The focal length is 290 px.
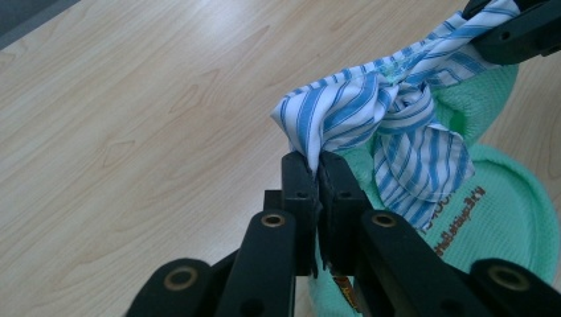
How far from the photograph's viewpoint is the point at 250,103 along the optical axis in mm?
248

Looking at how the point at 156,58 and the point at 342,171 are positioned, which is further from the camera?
the point at 156,58

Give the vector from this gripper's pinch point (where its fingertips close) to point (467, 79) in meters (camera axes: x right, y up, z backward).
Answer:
(0.074, 0.042, -0.015)

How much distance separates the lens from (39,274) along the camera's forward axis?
197 millimetres

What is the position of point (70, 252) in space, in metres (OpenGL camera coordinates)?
(-0.149, -0.068, -0.202)

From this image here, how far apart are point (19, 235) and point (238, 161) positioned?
0.552 feet

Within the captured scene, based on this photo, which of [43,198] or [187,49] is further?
[187,49]

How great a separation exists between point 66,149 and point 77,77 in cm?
7.5

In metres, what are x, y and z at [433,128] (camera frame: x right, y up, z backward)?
(0.060, 0.011, -0.111)

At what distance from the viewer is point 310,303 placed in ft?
0.614

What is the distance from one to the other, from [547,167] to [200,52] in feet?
1.002

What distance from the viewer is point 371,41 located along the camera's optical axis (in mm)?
273

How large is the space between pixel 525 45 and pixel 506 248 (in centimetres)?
15.7

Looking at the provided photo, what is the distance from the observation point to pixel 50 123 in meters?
0.244

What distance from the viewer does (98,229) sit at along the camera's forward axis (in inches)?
8.21

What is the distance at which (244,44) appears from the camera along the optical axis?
0.898 ft

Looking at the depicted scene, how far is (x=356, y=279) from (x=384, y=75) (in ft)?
0.216

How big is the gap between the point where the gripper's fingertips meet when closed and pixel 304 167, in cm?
2.0

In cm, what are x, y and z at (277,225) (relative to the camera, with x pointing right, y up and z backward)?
(0.0, -1.6, -7.0)

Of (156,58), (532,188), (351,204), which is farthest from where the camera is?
(156,58)

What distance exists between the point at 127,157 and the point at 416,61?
0.217 m

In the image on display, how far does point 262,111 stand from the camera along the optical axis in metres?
0.244

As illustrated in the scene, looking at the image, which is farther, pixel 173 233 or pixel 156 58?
pixel 156 58

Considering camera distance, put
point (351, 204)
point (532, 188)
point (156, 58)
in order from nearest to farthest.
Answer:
point (351, 204)
point (532, 188)
point (156, 58)

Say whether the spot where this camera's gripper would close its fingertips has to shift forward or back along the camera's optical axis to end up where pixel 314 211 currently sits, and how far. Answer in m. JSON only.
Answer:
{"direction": "back", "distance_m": 0.034}

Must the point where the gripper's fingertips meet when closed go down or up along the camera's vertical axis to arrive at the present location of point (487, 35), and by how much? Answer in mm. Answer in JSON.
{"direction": "up", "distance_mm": 47}

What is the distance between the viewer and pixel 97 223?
21.0 centimetres
